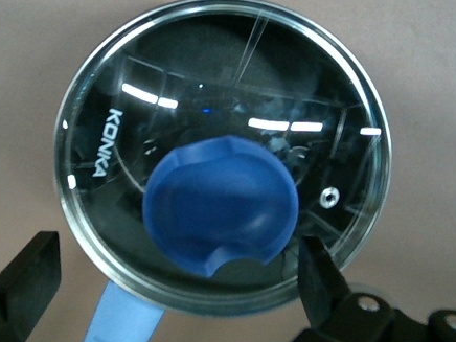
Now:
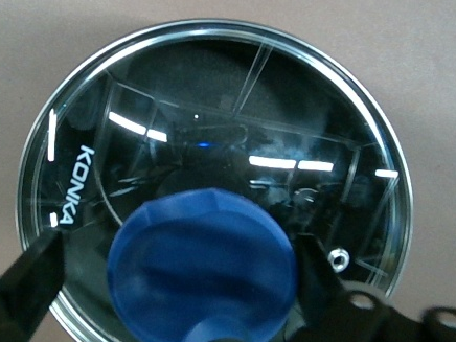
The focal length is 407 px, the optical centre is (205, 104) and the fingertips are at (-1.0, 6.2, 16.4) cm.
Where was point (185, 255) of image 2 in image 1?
[208, 190]
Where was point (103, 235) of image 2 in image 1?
[120, 192]
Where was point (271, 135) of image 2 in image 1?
[267, 100]
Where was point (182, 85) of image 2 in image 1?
[188, 57]
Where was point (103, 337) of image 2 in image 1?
[131, 273]
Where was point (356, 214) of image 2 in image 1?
[343, 168]
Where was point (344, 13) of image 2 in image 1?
out of view
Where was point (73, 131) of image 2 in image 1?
[102, 97]
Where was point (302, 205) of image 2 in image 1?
[295, 161]
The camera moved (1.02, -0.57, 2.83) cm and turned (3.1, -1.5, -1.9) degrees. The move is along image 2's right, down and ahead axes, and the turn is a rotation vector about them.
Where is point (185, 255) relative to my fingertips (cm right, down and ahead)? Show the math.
In image 1: (208, 190)
Lens distortion: small
Corrected for the turn = (208, 190) rotated by (-3.1, 1.5, 1.9) degrees = (216, 214)
Parallax in y = 214 - 255 = -41 px
Pixels from centre = 214 - 104 = 110 px
Depth = (focal length * move down - pixels from centre * move ahead) / parallax = (407 * (-0.57) - 110 * 2.83) / (-41) = (-231.99 - 311.3) / (-41) = -543.29 / (-41) = 13.3 cm
Right of the camera = (x - centre x) * depth / focal length = (185 - 205) * 13.3 / 407 = -0.7 cm
Down from the camera = (y - centre y) * depth / focal length = (255 - 104) * 13.3 / 407 = 4.9 cm
Offset = (right, down, depth) - fingertips = (-0.7, 4.9, 13.3) - (-1.0, 6.2, 16.4) = (0.3, -1.3, -3.1) cm
Between the fingers? maybe
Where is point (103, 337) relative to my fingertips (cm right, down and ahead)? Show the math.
In image 1: (131, 273)
Lens distortion: small
Corrected for the turn = (131, 273) rotated by (-3.1, 1.5, 1.9) degrees = (134, 296)
Parallax in y = 296 - 337 = -41 px
Pixels from centre = 296 - 104 = 192 px
Depth = (focal length * move down - pixels from centre * move ahead) / parallax = (407 * (-0.57) - 192 * 2.83) / (-41) = (-231.99 - 543.36) / (-41) = -775.35 / (-41) = 18.9 cm
Right of the camera = (x - centre x) * depth / focal length = (103 - 205) * 18.9 / 407 = -4.7 cm
Down from the camera = (y - centre y) * depth / focal length = (337 - 104) * 18.9 / 407 = 10.8 cm
Offset = (right, down, depth) - fingertips = (-4.7, 10.8, 18.9) - (-1.0, 6.2, 16.4) = (-3.7, 4.6, 2.5) cm
Between the fingers? no
